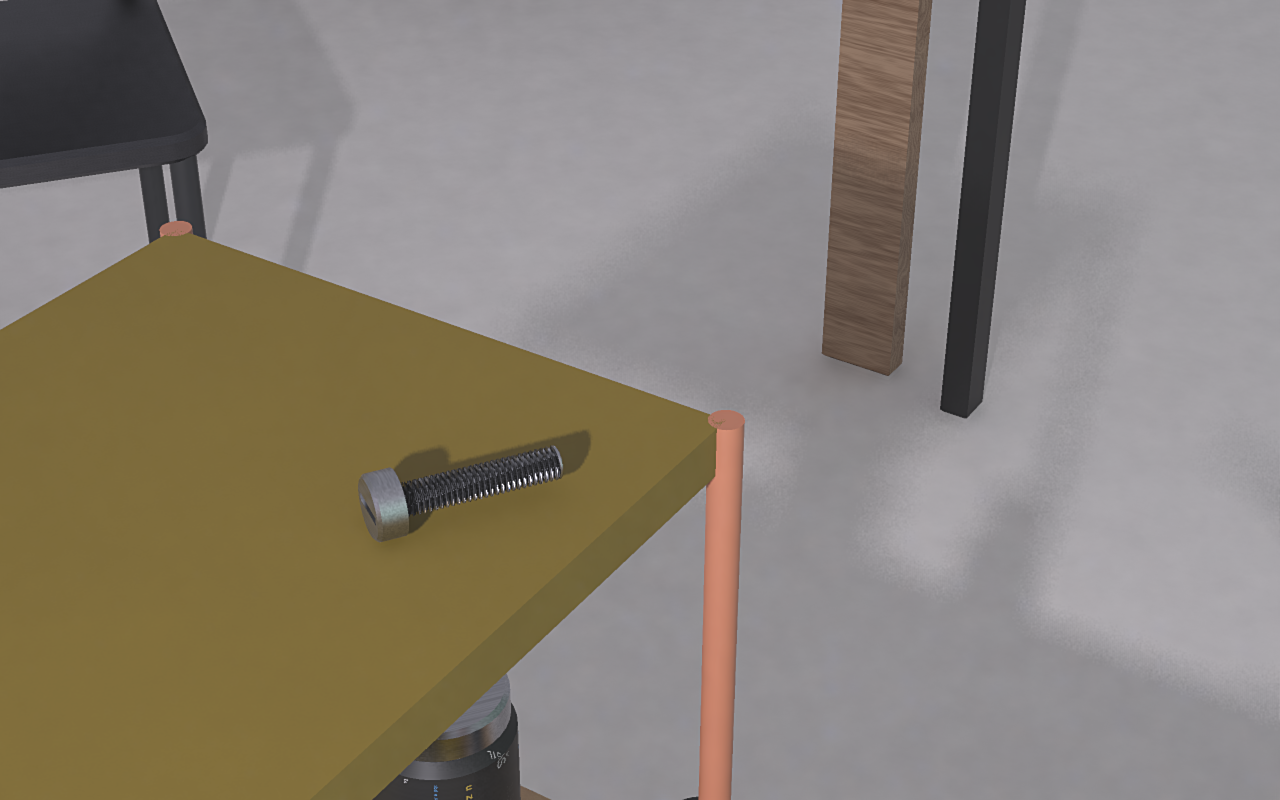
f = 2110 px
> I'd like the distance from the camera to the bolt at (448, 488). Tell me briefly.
Roughly 0.57 m from the viewpoint.
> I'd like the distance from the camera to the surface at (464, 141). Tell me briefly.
Roughly 3.11 m from the viewpoint.
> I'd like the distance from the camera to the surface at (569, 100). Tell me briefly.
Roughly 3.23 m from the viewpoint.
